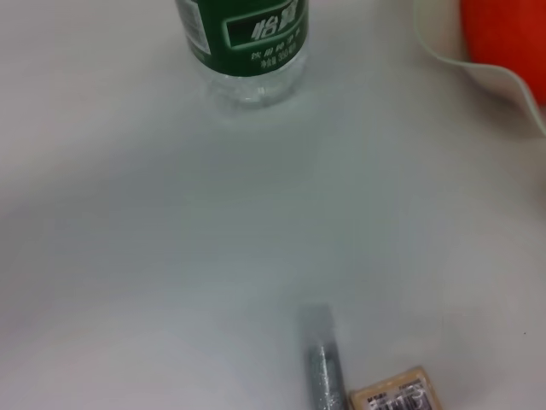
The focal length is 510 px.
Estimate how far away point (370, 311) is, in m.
0.226
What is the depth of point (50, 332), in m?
0.229
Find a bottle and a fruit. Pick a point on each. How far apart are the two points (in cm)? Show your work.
Bottle: at (247, 43), depth ≈ 22.0 cm
Fruit: at (505, 30), depth ≈ 22.6 cm
Difference across the image ≈ 11.2 cm
Depth difference = 22.6 - 22.0 = 0.6 cm
Total distance = sqrt(difference across the image^2 + depth difference^2) = sqrt(11.2^2 + 0.6^2) = 11.2 cm
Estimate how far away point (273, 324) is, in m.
0.226
